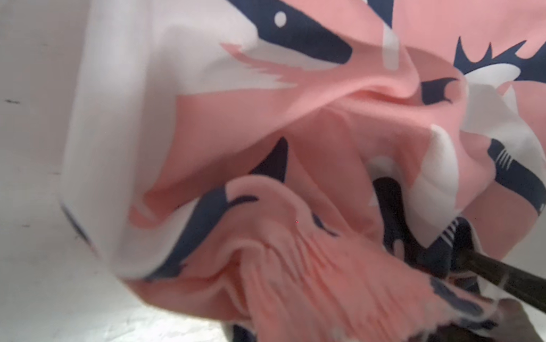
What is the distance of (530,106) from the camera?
0.620 ft

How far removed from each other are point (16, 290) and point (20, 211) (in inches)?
0.86

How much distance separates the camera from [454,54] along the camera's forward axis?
0.560ft

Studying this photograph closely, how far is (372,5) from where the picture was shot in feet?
0.47

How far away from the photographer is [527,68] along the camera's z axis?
0.610 ft

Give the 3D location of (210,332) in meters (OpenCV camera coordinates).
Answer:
(-0.023, 0.057, 0.144)

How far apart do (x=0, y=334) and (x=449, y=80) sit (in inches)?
7.44

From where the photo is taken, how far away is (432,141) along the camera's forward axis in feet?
0.46

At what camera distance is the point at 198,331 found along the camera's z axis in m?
0.14

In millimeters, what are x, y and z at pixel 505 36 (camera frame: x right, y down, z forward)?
(126, -68, 179)

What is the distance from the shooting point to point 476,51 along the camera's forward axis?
0.17 metres

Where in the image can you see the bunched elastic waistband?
[323, 312]

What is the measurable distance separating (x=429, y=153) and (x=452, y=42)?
6.6cm

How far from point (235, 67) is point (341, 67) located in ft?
0.13

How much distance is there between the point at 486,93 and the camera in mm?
181
